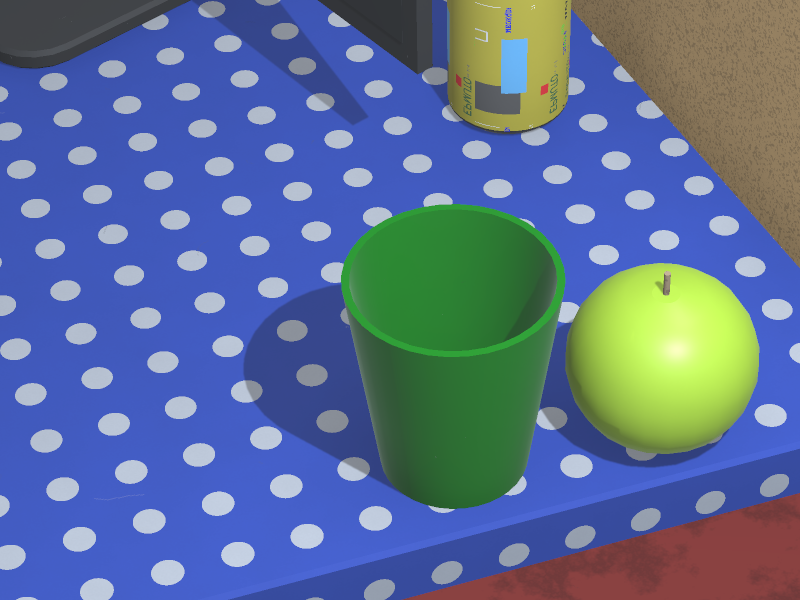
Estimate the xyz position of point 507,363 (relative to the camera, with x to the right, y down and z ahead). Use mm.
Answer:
(38, 23, 988)

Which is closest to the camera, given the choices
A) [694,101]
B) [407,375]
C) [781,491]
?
[407,375]

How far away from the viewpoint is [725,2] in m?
1.128

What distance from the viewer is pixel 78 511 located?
105.2 centimetres

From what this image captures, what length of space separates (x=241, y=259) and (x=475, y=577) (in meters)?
0.181

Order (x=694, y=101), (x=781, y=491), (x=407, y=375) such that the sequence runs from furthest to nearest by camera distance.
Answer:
1. (x=694, y=101)
2. (x=781, y=491)
3. (x=407, y=375)

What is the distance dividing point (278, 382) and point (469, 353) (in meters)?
0.143

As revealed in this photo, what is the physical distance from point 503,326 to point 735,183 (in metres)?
0.166

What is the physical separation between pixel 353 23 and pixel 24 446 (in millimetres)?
224

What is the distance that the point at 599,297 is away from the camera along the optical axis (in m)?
1.045

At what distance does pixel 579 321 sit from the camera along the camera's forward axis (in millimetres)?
1048

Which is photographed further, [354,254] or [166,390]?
[166,390]

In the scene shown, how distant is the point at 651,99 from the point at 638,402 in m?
0.235

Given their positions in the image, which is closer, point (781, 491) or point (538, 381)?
point (538, 381)

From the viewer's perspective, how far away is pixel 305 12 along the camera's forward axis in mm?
1275

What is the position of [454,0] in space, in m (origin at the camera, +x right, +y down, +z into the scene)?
(0.023, -0.126, 1.172)

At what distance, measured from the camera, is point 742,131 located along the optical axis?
115.2 cm

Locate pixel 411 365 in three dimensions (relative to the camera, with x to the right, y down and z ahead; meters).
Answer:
(0.004, 0.023, 0.986)

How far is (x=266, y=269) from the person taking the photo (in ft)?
3.768

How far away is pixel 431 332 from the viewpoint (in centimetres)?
106.6

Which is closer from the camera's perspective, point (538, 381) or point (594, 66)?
point (538, 381)

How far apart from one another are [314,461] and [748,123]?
235mm

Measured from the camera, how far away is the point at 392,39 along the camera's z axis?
1.127 metres
